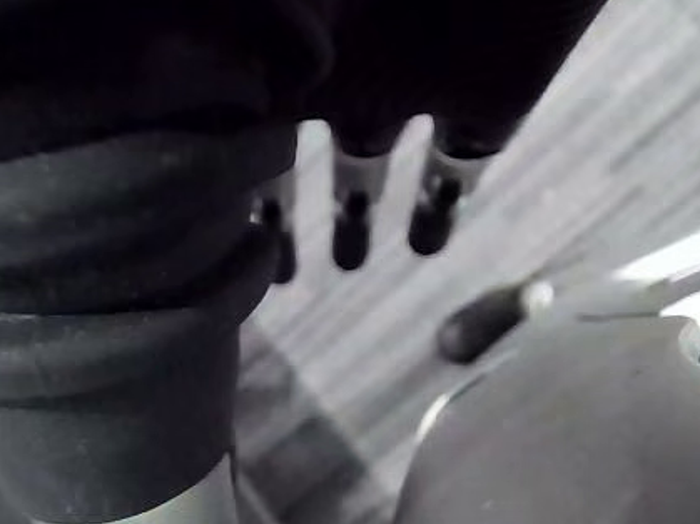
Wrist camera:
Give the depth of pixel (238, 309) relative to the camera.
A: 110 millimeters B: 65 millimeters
B: 65 millimeters
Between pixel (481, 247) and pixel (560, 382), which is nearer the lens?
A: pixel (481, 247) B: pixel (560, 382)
B: pixel (560, 382)
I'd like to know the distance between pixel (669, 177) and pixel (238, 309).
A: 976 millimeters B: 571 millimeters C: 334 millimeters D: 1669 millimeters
B: 571 millimeters
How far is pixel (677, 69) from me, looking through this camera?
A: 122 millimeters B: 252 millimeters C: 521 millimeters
C: 521 millimeters
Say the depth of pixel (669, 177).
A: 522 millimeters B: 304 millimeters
A: 522 millimeters
